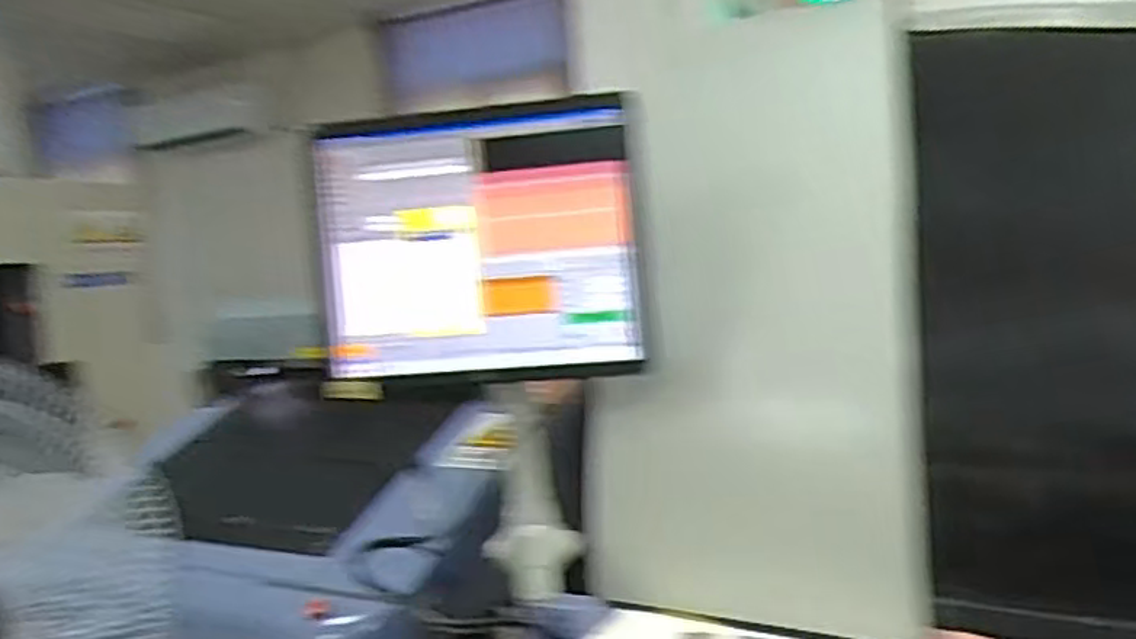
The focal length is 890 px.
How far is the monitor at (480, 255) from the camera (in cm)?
98.6
